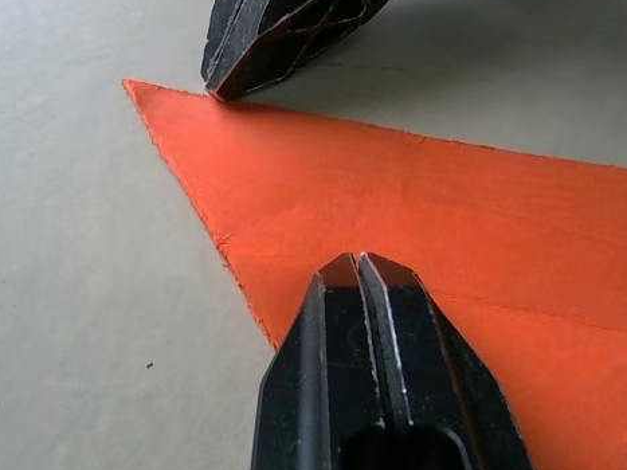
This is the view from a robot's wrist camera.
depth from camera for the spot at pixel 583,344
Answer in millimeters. 95 mm
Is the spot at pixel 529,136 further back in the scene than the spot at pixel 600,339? yes
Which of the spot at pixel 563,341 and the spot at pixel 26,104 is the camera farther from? the spot at pixel 26,104
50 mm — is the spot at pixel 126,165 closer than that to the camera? no
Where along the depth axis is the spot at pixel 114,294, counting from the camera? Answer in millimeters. 101 mm
